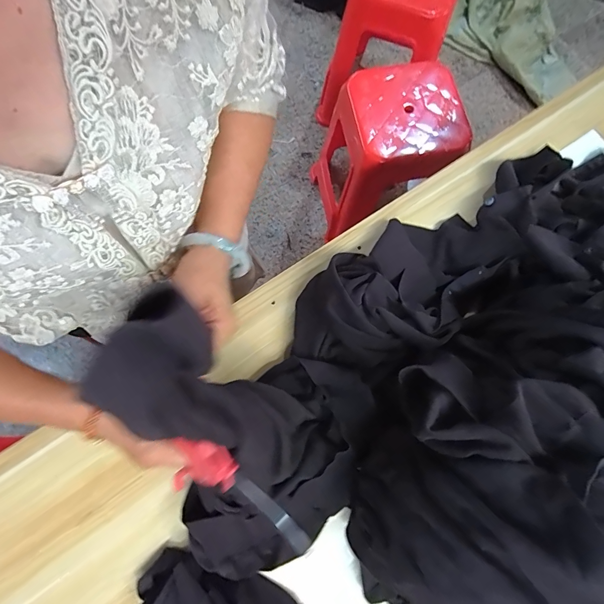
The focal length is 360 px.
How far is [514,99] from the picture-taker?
5.209 ft

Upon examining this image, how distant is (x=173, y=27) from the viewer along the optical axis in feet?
0.714

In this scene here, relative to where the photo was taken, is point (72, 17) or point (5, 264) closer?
point (72, 17)

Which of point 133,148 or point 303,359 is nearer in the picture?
point 133,148

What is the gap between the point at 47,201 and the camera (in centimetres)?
22.3

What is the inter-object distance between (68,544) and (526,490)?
580 millimetres

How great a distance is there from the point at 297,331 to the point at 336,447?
0.564ft

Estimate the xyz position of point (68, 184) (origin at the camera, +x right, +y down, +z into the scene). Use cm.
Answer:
(-15.0, -7.5, 22.8)

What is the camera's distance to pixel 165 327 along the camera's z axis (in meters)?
0.221

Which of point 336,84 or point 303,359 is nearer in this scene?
point 303,359

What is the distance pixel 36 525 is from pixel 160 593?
0.663 ft

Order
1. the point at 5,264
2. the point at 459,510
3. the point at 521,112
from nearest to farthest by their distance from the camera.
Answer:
the point at 5,264 < the point at 459,510 < the point at 521,112

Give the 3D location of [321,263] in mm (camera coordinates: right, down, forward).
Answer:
(34, -68, 623)

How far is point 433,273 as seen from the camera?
60.0 centimetres

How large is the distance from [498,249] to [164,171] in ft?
1.680

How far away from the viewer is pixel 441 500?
35.2 cm

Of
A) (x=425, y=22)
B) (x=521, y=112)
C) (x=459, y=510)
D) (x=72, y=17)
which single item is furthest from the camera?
(x=521, y=112)

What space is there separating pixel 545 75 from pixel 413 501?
188.8cm

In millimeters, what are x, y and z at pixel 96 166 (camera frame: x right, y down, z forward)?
(-136, -89, 234)

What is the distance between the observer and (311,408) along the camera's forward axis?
0.493 metres

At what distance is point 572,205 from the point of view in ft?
2.073

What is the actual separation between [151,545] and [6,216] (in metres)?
0.497

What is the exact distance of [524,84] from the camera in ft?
5.030
